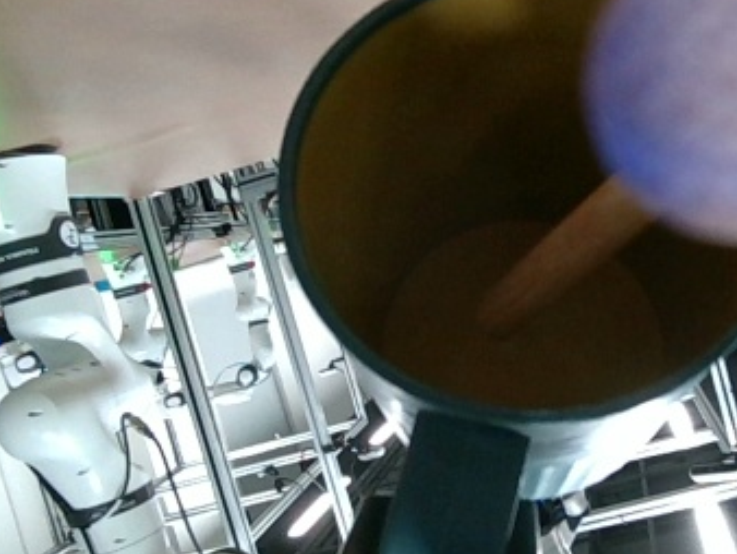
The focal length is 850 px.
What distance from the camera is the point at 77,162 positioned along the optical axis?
1.365m

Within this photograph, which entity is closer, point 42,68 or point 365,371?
point 365,371

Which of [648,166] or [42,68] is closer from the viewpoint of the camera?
[648,166]

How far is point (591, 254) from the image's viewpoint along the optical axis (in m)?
0.141

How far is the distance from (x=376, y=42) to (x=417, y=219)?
0.052 metres

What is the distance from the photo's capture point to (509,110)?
0.171 m

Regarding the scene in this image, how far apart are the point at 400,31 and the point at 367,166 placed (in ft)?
0.091

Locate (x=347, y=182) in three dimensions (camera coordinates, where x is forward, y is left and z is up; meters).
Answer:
(0.161, 0.003, 0.018)

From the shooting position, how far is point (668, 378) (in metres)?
0.121

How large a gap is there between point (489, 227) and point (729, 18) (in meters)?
0.122

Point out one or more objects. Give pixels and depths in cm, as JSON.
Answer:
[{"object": "thin peg", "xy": [561, 260], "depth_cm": 14.7}, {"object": "cup", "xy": [428, 227], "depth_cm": 19.7}]

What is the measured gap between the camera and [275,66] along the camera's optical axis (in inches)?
42.00

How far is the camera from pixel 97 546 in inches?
46.37

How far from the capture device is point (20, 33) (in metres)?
0.739

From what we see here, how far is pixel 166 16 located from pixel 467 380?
67.8 cm

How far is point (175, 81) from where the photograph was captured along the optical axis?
1024mm

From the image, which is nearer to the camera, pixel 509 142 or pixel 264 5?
pixel 509 142

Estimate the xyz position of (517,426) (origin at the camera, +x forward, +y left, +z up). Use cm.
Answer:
(12.0, -2.2, -2.1)
